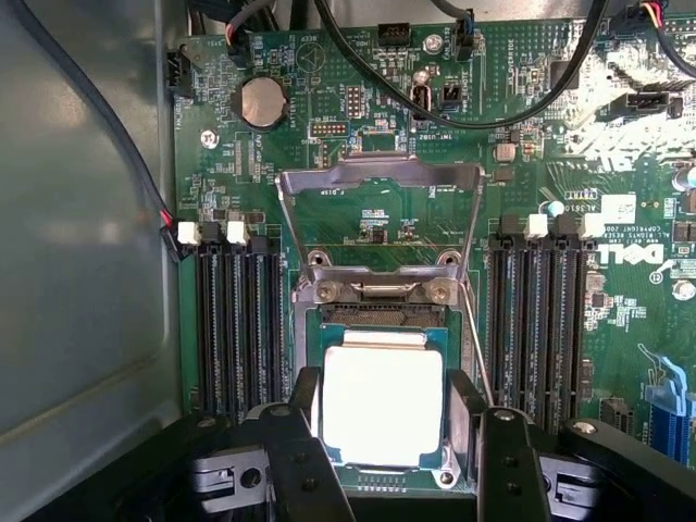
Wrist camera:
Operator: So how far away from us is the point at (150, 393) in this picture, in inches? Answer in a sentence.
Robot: It's roughly 6.9 in from the lens.
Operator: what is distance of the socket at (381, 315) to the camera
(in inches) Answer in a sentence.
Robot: Its depth is about 7.0 in.
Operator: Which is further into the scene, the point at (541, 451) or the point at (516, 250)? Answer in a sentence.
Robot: The point at (516, 250) is farther.
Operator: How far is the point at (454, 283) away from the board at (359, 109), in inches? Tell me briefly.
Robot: Estimated: 3.2 in.
